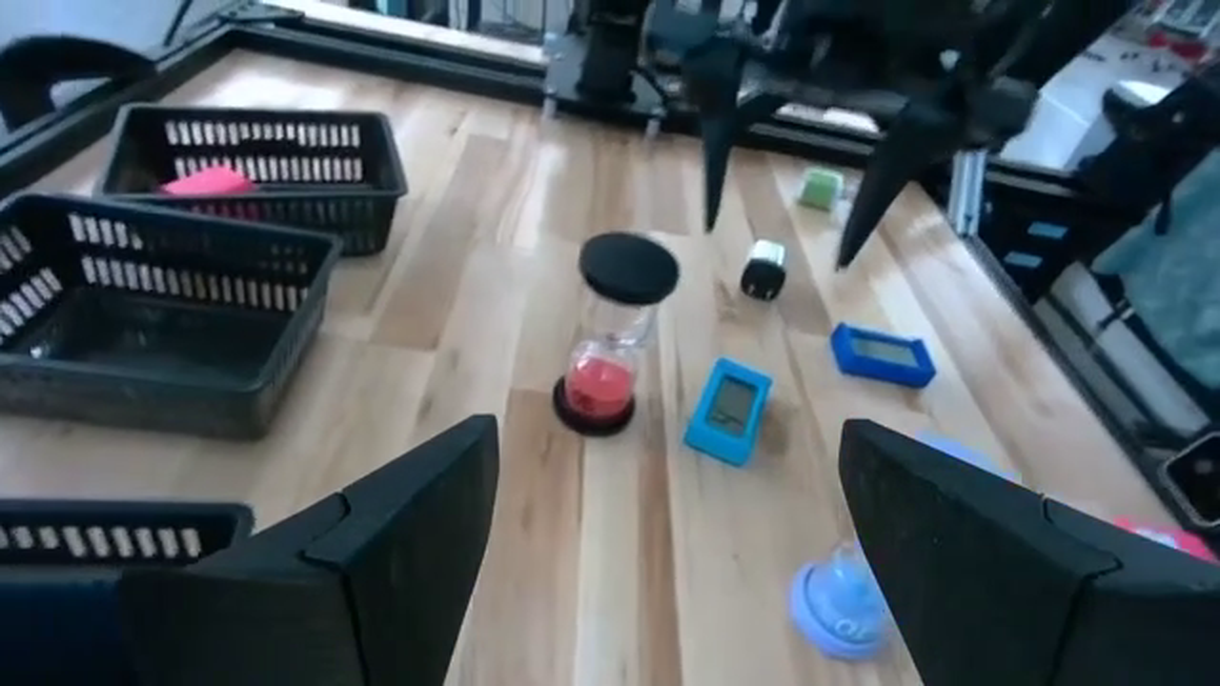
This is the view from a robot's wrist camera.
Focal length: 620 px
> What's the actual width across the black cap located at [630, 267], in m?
Measured across, the black cap located at [630, 267] comes to 0.046 meters.
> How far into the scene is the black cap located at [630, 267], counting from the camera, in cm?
The estimated depth of the black cap located at [630, 267] from the camera is 27.8 centimeters.
